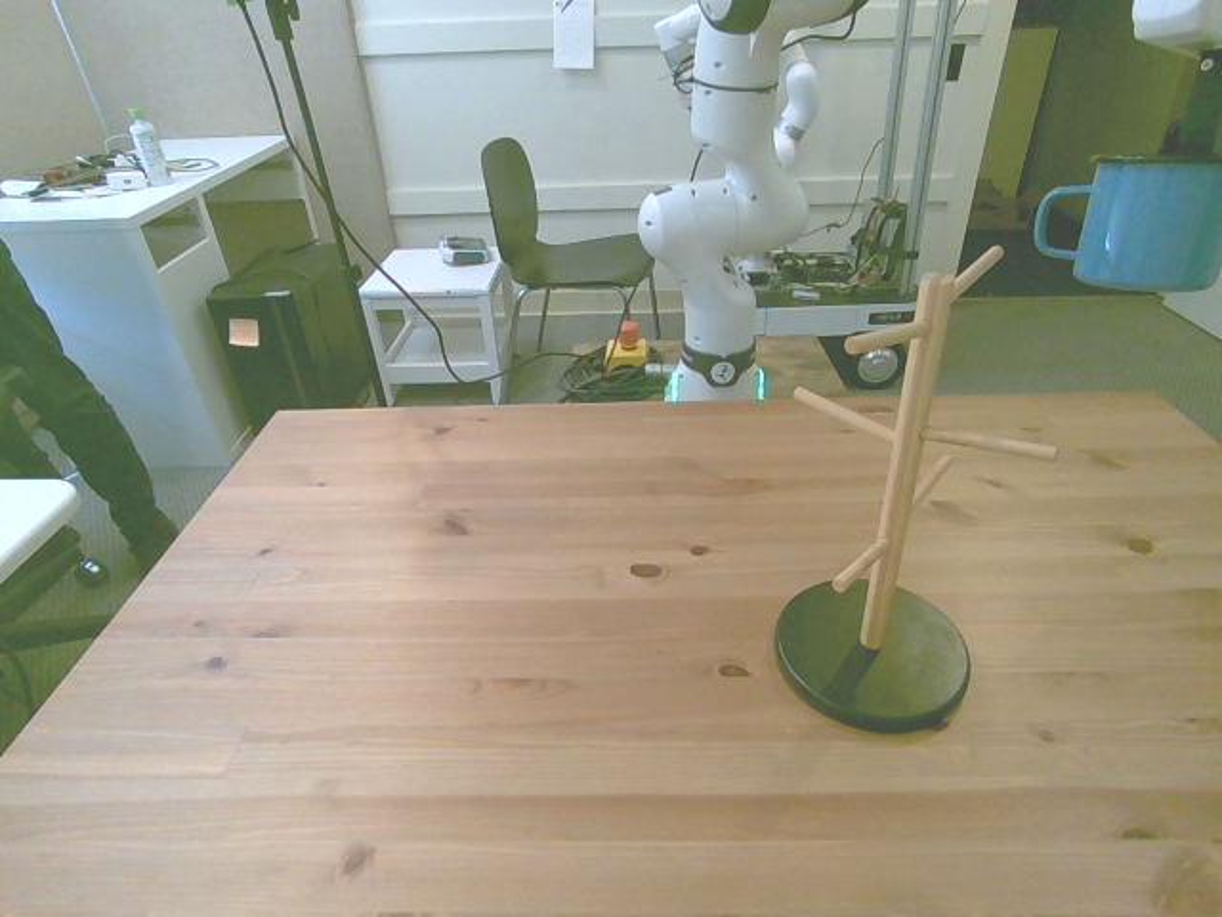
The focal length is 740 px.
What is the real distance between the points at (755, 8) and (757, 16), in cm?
1.2
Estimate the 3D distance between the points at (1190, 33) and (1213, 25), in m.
0.010
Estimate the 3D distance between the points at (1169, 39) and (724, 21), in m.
0.475
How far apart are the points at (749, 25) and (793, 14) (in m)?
0.051
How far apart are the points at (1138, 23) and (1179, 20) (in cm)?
2.1
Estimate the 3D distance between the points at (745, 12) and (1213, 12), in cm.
47.5
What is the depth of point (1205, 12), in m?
0.408
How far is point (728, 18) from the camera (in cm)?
79.3
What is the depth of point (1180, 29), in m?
0.417
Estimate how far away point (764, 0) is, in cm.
77.6
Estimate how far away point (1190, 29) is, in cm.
41.6
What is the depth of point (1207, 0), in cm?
40.4
